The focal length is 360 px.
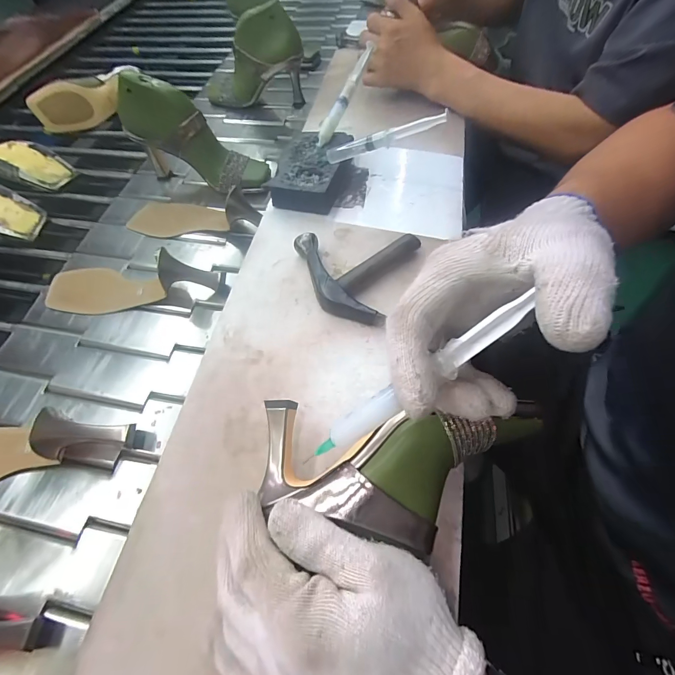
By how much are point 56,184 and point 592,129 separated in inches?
32.91

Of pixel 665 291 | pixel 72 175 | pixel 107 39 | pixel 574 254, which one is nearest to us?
pixel 574 254

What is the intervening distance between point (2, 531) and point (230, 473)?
0.779 ft

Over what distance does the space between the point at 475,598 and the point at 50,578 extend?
1.382 feet

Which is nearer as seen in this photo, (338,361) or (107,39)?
(338,361)

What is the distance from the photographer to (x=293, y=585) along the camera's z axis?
0.618 feet

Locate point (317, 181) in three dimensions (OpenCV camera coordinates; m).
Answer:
(-0.025, -0.196, 0.451)

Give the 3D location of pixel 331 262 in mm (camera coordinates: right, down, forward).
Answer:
(-7, -88, 418)

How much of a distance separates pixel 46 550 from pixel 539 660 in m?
0.472

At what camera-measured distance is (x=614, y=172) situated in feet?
0.933

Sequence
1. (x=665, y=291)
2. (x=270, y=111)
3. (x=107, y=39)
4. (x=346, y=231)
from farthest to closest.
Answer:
(x=107, y=39) → (x=270, y=111) → (x=346, y=231) → (x=665, y=291)

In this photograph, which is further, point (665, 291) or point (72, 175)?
point (72, 175)

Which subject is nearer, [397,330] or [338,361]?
[397,330]

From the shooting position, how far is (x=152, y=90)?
1.605ft

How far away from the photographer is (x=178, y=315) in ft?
1.520

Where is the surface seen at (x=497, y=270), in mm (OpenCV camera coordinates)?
(84, -35, 187)

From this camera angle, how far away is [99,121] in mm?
717

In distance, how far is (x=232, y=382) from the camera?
0.339 meters

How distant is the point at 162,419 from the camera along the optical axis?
0.383 meters

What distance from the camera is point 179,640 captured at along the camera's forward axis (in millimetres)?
242

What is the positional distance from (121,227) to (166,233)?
8.1 cm

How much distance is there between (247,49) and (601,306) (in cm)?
78.2

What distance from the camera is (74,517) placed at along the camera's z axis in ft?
1.115
